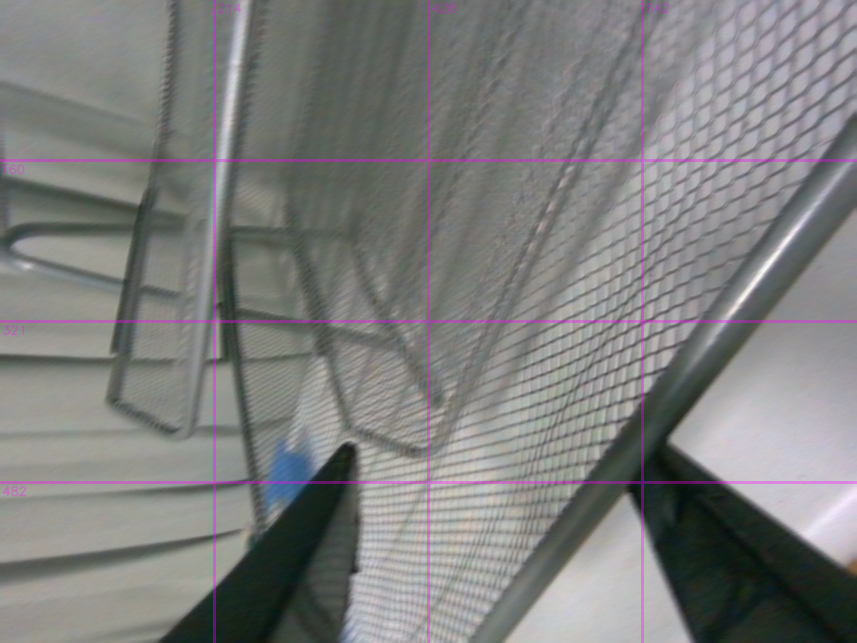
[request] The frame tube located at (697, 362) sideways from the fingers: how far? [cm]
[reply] 3.3cm right
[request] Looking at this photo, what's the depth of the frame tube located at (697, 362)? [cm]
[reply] approx. 8.0cm
